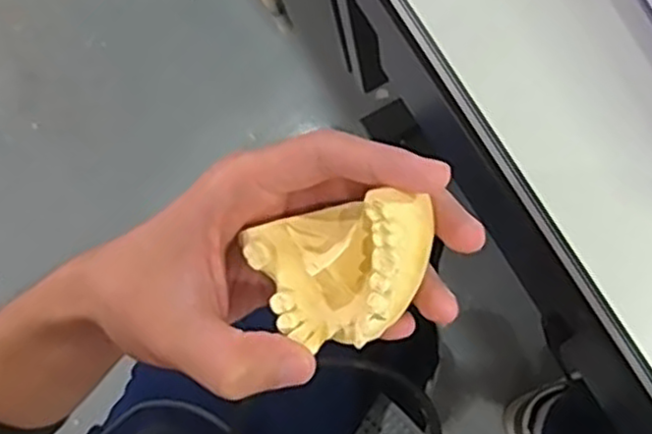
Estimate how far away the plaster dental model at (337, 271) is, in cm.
26.2
